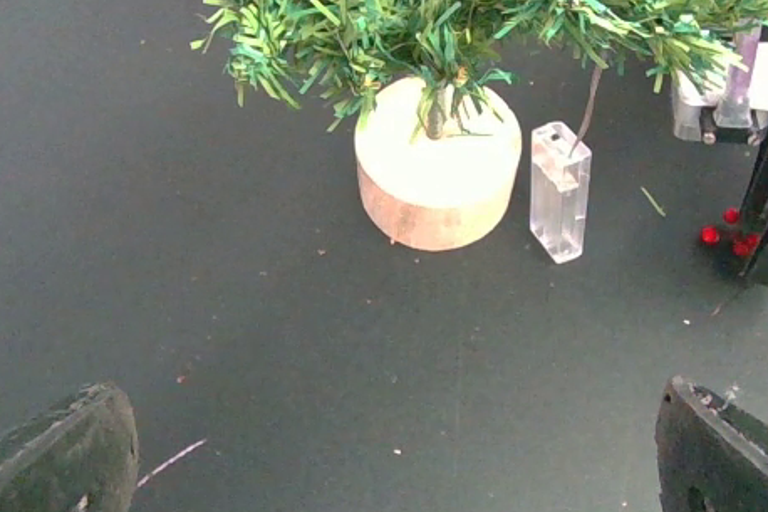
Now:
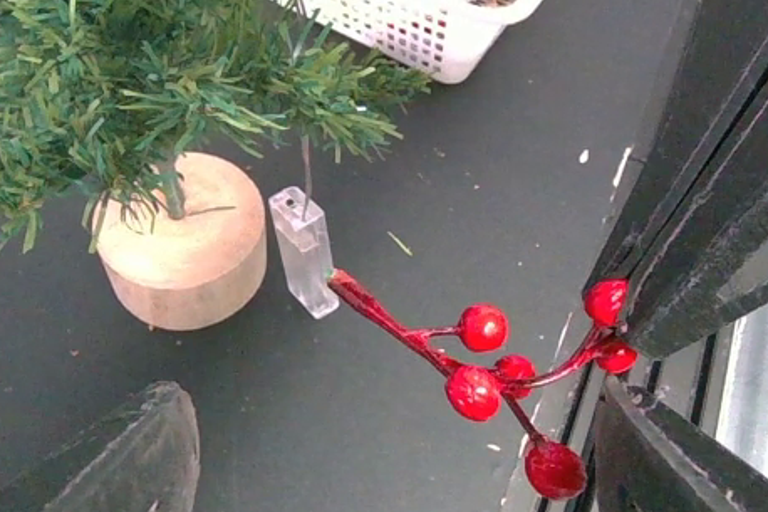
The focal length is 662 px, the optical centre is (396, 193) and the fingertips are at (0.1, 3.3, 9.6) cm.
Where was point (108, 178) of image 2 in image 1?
[455, 67]
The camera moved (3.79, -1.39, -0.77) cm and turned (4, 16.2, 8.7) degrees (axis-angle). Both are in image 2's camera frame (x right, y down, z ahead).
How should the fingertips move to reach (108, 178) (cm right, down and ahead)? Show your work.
Match in image 1: (455, 67)
Lens distortion: small
Corrected for the turn = (455, 67) rotated by (-4, -16.2, -8.7) degrees = (250, 119)
Shift in x = 250 - 108 = 142 px
Pixels from centre = 250 - 396 = -146 px
Depth = (focal length · move right - pixels from centre · move ahead) / shift = (662 · 3.79 - (-146) · (-0.77)) / 142 = (2508.98 - 112.42) / 142 = 2396.56 / 142 = 16.9 cm
Right of the camera = (x - centre x) · depth / focal length = (108 - 396) · 16.9 / 662 = -7.4 cm
Down from the camera = (y - centre y) · depth / focal length = (178 - 193) · 16.9 / 662 = -0.4 cm
From the fingertips = (right, down, depth) - fingertips = (-7.4, -0.4, 16.9) - (0.1, 3.3, 9.6) = (-7.5, -3.7, 7.3) cm
Between the fingers? no
